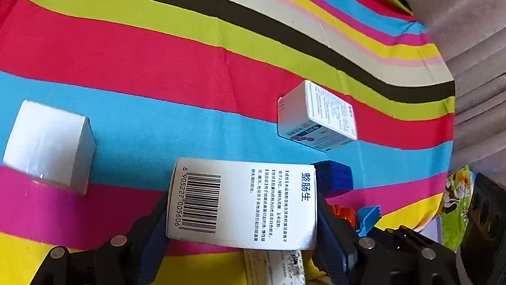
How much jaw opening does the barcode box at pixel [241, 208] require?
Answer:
3.9 centimetres
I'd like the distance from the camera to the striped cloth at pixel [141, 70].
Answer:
15.6 centimetres
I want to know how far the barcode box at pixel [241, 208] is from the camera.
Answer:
9.8 centimetres
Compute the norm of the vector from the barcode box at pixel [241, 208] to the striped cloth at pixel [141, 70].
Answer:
12.4 centimetres
